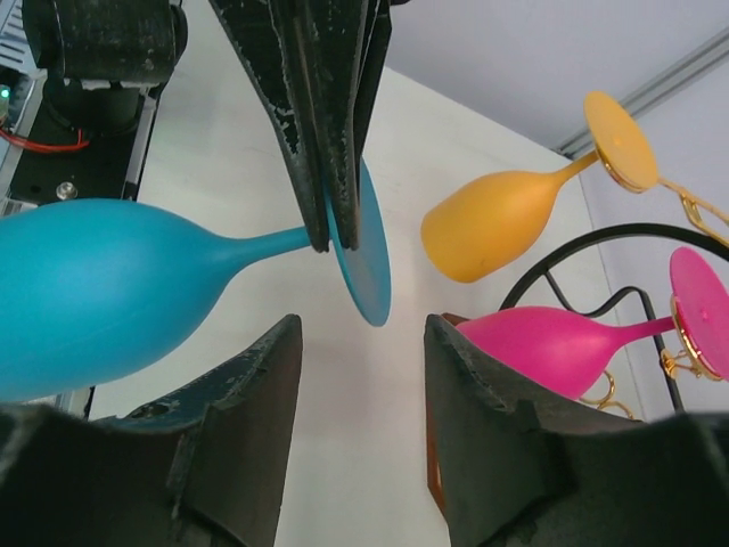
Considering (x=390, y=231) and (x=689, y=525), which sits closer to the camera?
(x=689, y=525)

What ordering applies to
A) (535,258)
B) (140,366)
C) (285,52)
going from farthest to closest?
(535,258) → (140,366) → (285,52)

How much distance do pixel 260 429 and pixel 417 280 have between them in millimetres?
432

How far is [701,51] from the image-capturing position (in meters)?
0.691

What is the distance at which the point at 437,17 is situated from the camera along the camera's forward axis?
635 millimetres

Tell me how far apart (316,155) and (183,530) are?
0.085 meters

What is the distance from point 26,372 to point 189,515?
0.469 feet

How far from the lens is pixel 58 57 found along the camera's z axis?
0.273 meters

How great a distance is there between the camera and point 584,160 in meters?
0.308

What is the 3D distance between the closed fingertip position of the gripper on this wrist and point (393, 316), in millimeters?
327

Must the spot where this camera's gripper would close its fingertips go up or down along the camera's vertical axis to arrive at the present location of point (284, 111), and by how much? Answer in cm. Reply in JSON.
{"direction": "up", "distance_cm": 5.6}

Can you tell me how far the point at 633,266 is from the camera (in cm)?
74.5

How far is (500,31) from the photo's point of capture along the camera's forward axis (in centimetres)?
65.8

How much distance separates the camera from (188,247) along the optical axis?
0.165 m

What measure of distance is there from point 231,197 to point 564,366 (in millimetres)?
320

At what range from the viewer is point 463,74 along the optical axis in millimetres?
727

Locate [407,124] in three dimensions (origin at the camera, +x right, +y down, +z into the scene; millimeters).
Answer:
(54, -204, 610)

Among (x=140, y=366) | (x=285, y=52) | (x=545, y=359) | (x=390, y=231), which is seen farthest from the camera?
(x=390, y=231)

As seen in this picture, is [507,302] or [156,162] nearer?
[156,162]

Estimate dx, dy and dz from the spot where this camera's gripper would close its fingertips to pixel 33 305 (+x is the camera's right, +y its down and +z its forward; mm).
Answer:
(-113, -6, 1)

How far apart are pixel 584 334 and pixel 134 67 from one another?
338 millimetres

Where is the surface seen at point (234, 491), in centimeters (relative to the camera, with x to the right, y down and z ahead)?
(-2.2, 3.5, 7.2)

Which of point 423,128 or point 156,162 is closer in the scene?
point 156,162

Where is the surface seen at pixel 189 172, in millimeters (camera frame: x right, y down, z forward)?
(-165, -93, 410)

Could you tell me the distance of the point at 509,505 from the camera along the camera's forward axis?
0.066 meters

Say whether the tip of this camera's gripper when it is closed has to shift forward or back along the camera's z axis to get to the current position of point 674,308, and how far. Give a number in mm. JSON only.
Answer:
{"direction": "forward", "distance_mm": 71}

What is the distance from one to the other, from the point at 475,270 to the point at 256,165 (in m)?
0.243
